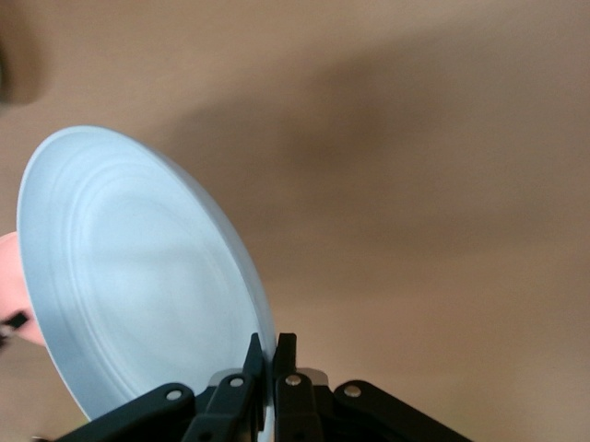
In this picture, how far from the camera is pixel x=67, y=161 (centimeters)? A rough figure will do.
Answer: 18 centimetres
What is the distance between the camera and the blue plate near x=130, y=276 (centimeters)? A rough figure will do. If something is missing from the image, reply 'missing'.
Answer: 21 centimetres
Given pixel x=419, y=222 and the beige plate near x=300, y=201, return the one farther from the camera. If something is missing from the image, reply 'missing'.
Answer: missing
